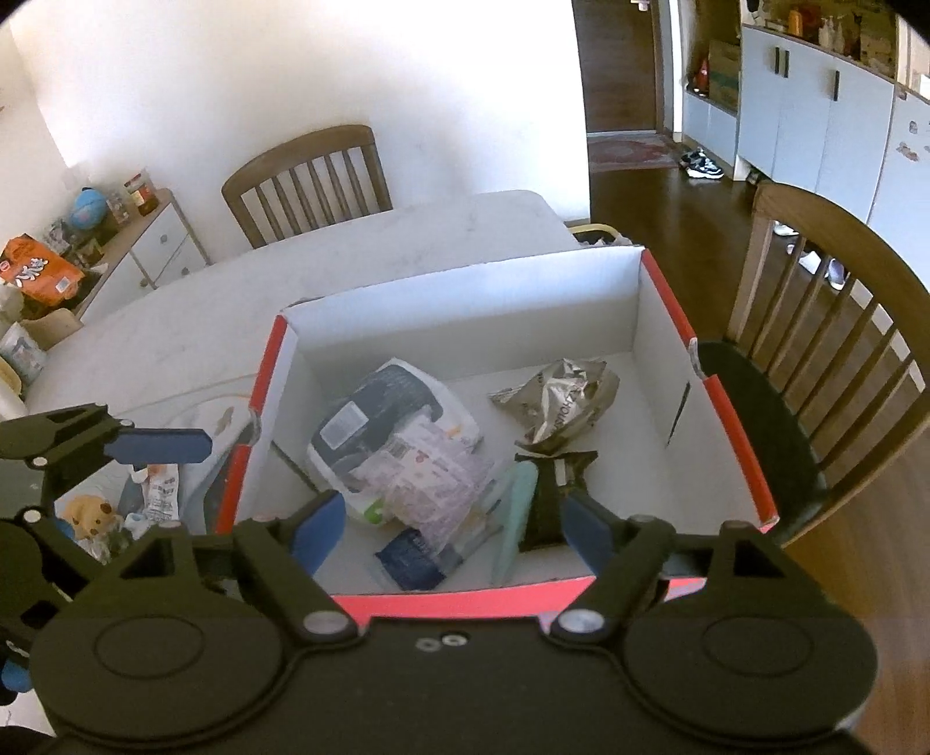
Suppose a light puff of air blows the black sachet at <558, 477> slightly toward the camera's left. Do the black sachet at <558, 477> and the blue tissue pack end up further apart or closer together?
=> closer together
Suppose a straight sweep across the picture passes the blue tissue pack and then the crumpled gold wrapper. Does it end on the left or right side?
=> right
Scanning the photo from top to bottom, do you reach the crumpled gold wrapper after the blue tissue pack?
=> no
